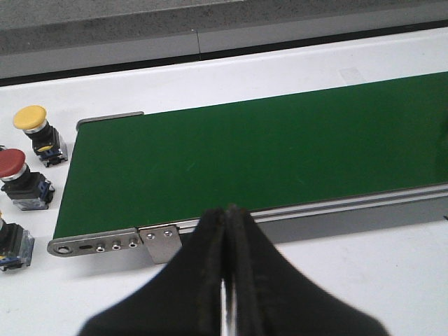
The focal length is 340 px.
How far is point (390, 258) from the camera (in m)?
0.340
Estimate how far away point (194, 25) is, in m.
0.531
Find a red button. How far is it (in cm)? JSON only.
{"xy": [11, 157], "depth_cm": 36.4}
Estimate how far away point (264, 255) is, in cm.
8.2
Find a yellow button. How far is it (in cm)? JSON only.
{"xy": [30, 117], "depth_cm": 40.5}
